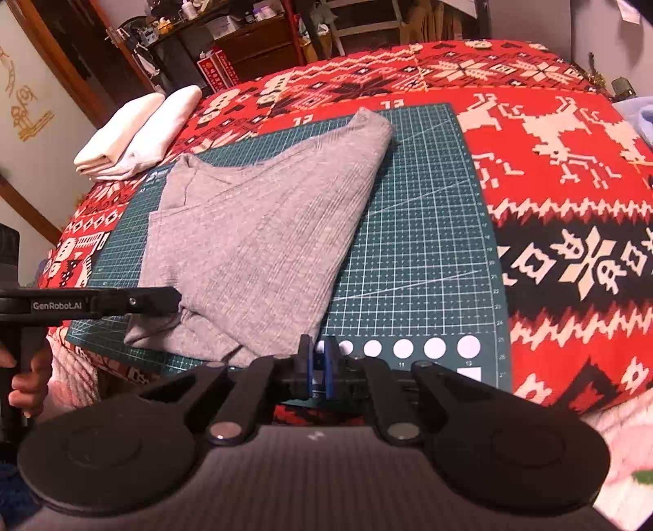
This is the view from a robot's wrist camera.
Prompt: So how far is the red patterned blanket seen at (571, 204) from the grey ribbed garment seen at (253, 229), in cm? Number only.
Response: 25.2

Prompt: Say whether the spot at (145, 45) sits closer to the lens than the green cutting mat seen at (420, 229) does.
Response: No.

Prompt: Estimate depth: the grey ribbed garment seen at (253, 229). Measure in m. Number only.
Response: 0.228

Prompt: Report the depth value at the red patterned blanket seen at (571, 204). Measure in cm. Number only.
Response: 16.6

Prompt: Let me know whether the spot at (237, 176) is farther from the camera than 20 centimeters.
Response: Yes.

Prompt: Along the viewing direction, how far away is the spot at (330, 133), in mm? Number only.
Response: 256

